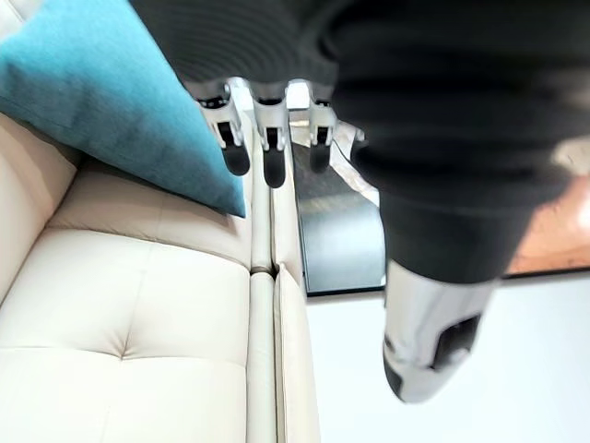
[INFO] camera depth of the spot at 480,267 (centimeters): 7.0
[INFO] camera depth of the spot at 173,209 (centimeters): 55.4
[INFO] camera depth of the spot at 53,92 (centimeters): 37.4
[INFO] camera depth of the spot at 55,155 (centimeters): 44.9
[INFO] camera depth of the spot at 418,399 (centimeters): 12.6
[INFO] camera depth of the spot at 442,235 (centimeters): 6.8
